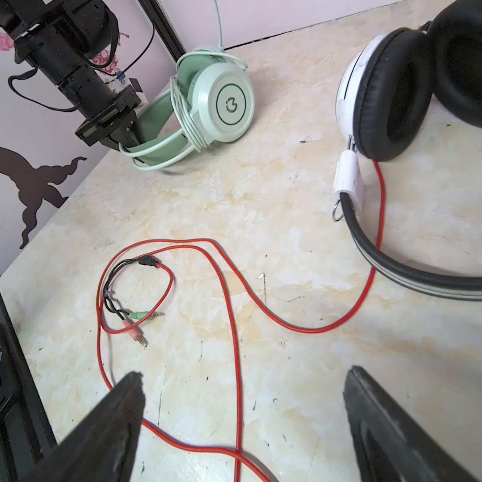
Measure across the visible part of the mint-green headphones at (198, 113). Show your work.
Physical size ≈ 19.2 cm
Edge pixels: (161, 168), (237, 58)
Size in the image = sqrt((237 - 161)^2 + (168 - 58)^2) = 134 px
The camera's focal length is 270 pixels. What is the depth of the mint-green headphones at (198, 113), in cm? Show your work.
Distance from the camera = focal length * physical size / size in the image = 270 * 19.2 / 134 = 38.7 cm
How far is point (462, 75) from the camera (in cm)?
23.8
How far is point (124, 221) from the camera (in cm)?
45.5
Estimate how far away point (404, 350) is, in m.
0.184
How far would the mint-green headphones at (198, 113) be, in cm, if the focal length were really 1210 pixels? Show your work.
Distance from the camera = focal length * physical size / size in the image = 1210 * 19.2 / 134 = 173.4 cm
